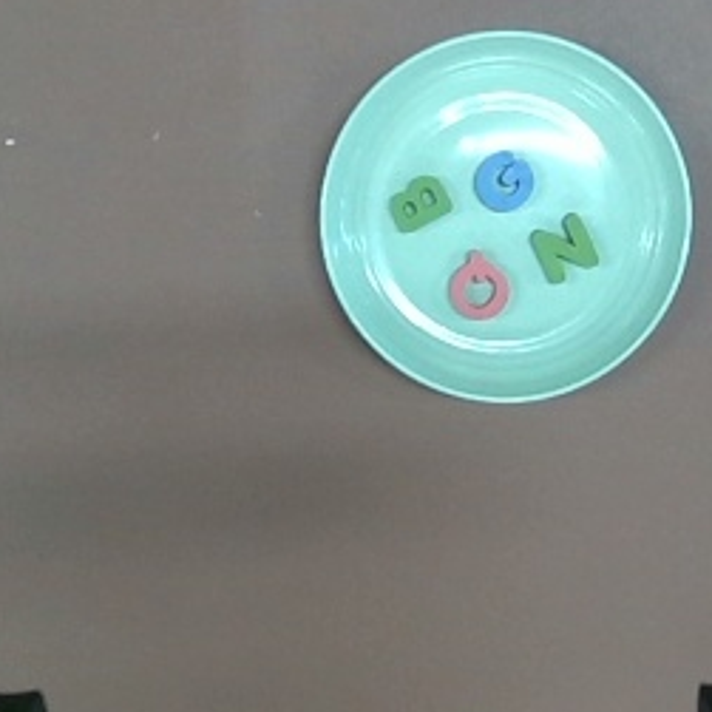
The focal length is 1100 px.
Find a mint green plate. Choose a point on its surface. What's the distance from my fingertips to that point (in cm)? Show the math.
Where the fingertips would meet: at (374, 707), depth ~ 16.4 cm
Mint green plate: at (497, 92), depth ~ 59.6 cm
Ahead = object depth - fingertip depth = 59.6 - 16.4 = 43.2 cm
Right of the fingertips ~ 3.9 cm
Down from the fingertips ~ -17.7 cm
Straight-line distance = sqrt(ahead**2 + right**2 + down**2) = sqrt(43.2**2 + 3.9**2 + (-17.7)**2) = 46.8 cm
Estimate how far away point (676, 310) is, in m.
0.614
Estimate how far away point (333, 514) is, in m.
0.631
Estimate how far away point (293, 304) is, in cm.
61.7
